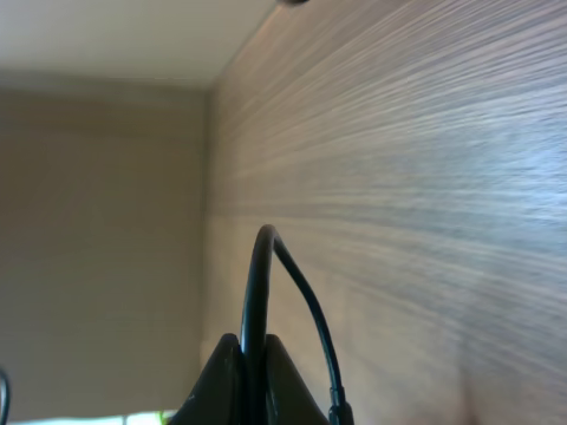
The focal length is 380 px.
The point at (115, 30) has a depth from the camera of 0.54 m.
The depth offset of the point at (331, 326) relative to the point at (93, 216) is -0.50 m.
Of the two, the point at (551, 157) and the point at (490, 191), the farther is the point at (490, 191).
